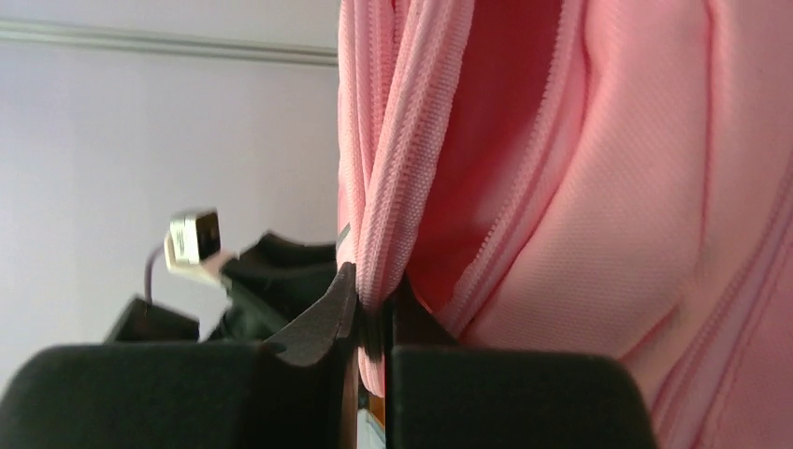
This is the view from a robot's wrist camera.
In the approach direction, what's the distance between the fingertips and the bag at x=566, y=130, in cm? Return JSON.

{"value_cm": 1.5}

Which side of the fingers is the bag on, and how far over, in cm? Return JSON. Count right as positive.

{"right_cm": 5.7}

